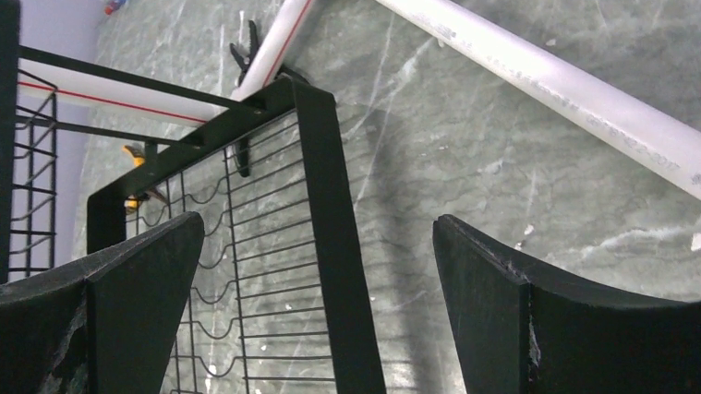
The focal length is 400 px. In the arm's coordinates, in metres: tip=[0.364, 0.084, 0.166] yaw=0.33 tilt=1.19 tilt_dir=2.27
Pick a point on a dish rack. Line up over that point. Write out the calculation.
Dish rack: at (275, 334)
Where the gripper would land: (483, 230)
Error right in the image ≈ -0.201 m
Error up in the image ≈ -0.094 m
Image right, in the arm's axes = (cos(yaw), sin(yaw)) = (cos(0.33), sin(0.33)) = (0.946, 0.324)
Image up, in the arm's axes = (-sin(yaw), cos(yaw)) = (-0.324, 0.946)
Move = error right * image right + error up * image up = -0.201 * (0.946, 0.324) + (-0.094) * (-0.324, 0.946) = (-0.160, -0.154) m
Target = tip + move = (0.364, 0.084) + (-0.160, -0.154) = (0.204, -0.070) m
Length of the move = sqrt((-0.160)^2 + (-0.154)^2) = 0.222 m
Lined up before the move (within 0.02 m)? 0.222 >= 0.02, so no
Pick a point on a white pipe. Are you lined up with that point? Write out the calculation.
White pipe: at (650, 137)
Where the gripper would land: (483, 230)
Error right in the image ≈ 0.094 m
Error up in the image ≈ 0.041 m
Image right, in the arm's axes = (cos(yaw), sin(yaw)) = (cos(0.33), sin(0.33)) = (0.946, 0.324)
Image up, in the arm's axes = (-sin(yaw), cos(yaw)) = (-0.324, 0.946)
Move = error right * image right + error up * image up = 0.094 * (0.946, 0.324) + 0.041 * (-0.324, 0.946) = (0.076, 0.069) m
Target = tip + move = (0.364, 0.084) + (0.076, 0.069) = (0.440, 0.153) m
Length of the move = sqrt(0.076^2 + 0.069^2) = 0.103 m
Lined up (within 0.02 m)? 0.103 >= 0.02, so no
